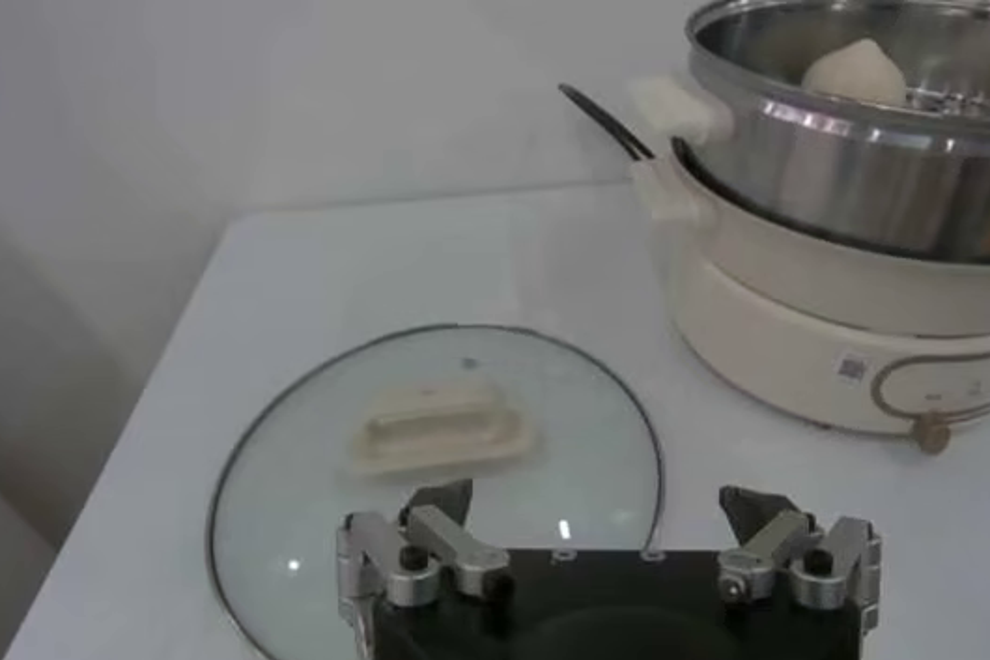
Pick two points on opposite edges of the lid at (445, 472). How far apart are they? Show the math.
Actual size ~ 27.6 cm
Edges: (213, 585), (624, 387)
Size in the image = sqrt((624 - 213)**2 + (585 - 387)**2) = 456 px
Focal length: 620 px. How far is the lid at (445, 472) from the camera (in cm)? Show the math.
Distance = focal length * actual size / size in the image = 620 * 27.6 / 456 = 37.5 cm
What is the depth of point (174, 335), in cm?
49.0
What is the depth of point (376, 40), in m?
0.557
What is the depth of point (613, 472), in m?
0.388
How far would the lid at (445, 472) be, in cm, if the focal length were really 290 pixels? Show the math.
Distance = focal length * actual size / size in the image = 290 * 27.6 / 456 = 17.6 cm
